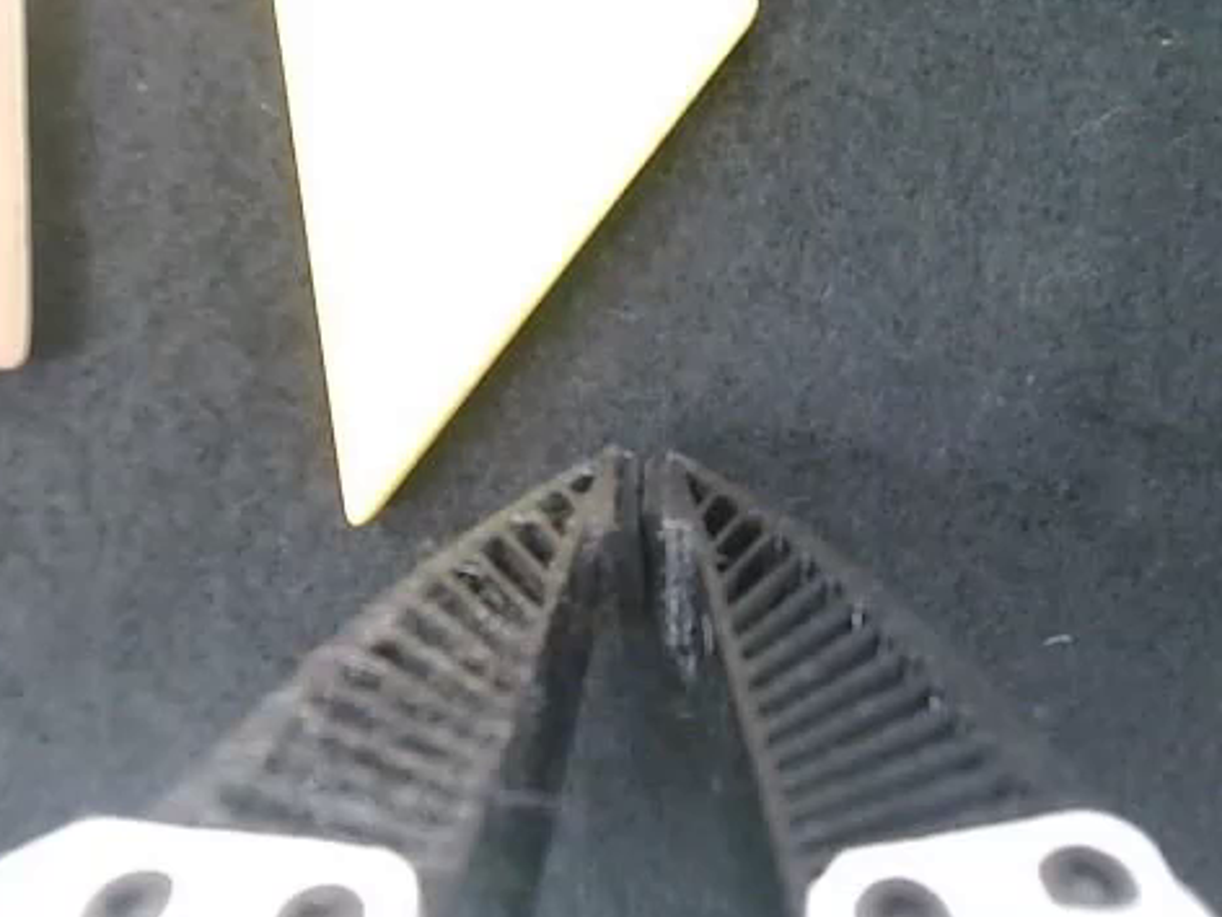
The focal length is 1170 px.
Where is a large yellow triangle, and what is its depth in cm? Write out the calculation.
Position in the image: (459, 60)
Edges: (291, 125), (722, 63)
Size in pixels = √((722 - 291)² + (125 - 63)²) = 435 px
Real size ≈ 5.5 cm
Distance = focal length × real size / size in pixels = 1170 × 5.5 / 435 = 14.8 cm
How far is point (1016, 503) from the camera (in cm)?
15.2
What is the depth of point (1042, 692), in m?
0.153
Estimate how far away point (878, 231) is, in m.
0.151
